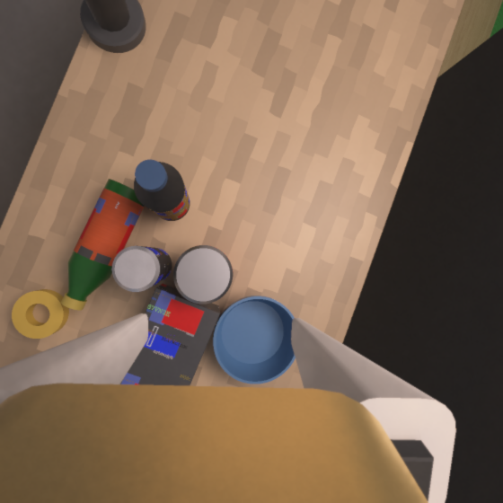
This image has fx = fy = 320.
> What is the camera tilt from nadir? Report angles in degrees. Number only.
8
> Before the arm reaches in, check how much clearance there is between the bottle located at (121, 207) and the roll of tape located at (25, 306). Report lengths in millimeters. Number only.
9
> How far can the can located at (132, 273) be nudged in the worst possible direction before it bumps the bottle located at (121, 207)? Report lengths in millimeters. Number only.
20
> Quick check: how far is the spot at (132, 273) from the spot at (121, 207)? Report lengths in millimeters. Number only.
119
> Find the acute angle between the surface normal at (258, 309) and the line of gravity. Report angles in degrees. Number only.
0
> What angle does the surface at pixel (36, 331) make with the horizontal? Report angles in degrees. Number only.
0
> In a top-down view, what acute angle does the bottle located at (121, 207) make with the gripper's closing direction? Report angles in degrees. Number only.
67
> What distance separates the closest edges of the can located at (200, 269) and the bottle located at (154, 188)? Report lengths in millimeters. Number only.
51
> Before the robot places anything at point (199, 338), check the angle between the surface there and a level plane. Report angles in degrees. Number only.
0
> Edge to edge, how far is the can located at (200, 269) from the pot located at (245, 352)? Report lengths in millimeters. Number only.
25
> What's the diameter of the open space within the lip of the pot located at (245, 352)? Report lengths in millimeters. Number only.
119
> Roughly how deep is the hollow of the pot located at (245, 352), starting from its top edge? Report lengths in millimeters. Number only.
46
